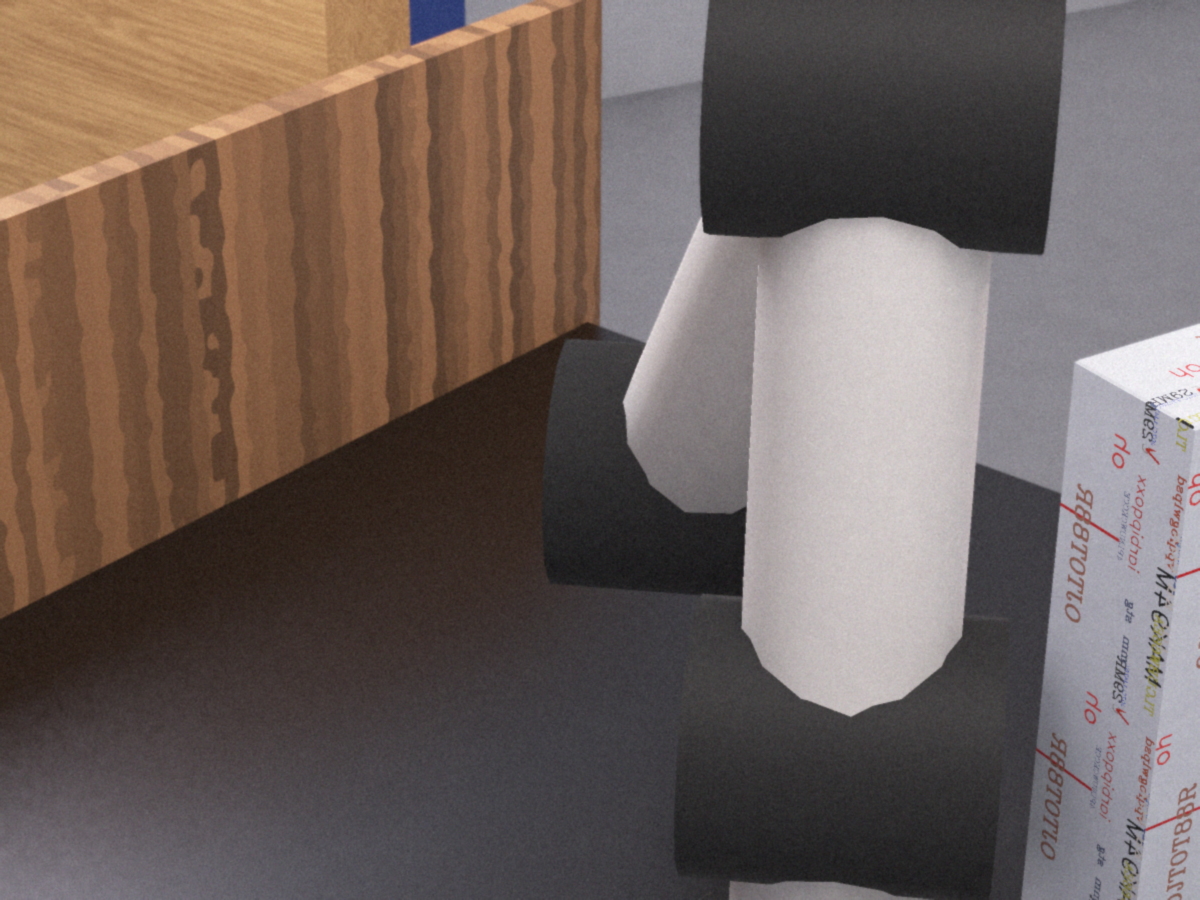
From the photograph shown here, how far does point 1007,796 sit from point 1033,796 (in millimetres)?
212

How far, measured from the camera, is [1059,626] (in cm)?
91.9

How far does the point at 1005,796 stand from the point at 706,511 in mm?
221

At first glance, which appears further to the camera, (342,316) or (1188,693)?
(342,316)

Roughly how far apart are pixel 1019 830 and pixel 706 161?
419mm

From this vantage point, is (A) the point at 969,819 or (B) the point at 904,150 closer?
(B) the point at 904,150

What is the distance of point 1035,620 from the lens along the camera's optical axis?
1.296m

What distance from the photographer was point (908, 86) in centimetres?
82.6

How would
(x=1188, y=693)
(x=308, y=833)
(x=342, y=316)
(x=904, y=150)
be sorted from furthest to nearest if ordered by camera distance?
(x=342, y=316), (x=308, y=833), (x=1188, y=693), (x=904, y=150)

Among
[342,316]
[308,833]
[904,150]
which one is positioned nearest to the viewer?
[904,150]

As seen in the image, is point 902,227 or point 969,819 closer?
point 902,227

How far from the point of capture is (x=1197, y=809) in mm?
918

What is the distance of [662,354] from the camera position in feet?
3.274

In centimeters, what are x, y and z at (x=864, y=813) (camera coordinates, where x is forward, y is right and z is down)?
(91.4, 9.0, 12.4)

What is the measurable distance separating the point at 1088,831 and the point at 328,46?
4.460 ft

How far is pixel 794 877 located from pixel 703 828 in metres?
0.041

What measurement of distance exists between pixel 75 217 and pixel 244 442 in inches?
7.24

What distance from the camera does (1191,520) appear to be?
2.796 feet

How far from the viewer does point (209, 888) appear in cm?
110.6

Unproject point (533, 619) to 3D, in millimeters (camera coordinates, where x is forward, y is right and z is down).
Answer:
(1294, -32, 82)

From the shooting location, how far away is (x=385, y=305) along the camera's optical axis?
1.442 meters

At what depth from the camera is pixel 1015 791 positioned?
117.0 cm

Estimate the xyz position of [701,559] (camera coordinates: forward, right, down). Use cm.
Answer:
(105.7, 4.0, 4.3)
